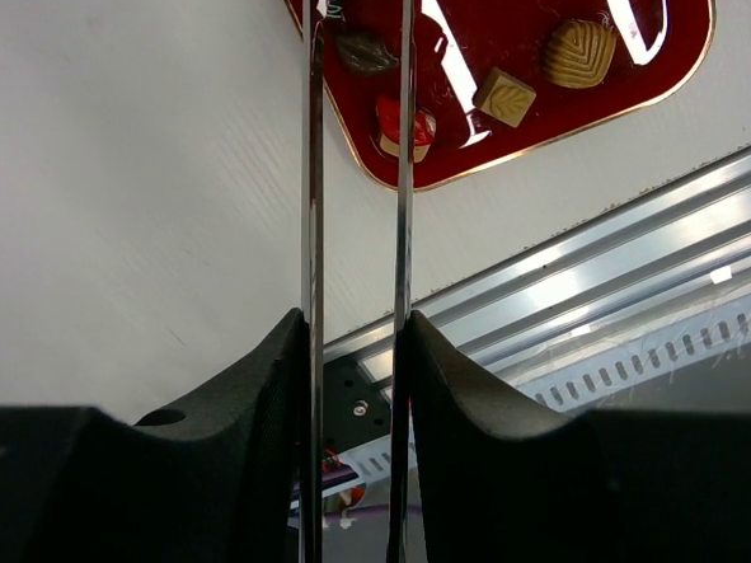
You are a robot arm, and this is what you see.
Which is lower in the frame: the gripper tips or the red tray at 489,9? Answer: The gripper tips
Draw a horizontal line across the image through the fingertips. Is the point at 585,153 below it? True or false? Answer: False
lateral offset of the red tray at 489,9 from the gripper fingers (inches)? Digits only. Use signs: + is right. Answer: 2.4
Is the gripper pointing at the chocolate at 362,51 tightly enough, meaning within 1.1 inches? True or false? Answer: True
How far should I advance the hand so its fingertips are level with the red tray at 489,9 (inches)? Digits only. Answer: 6.0
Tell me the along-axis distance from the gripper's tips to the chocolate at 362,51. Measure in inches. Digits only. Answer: 5.4
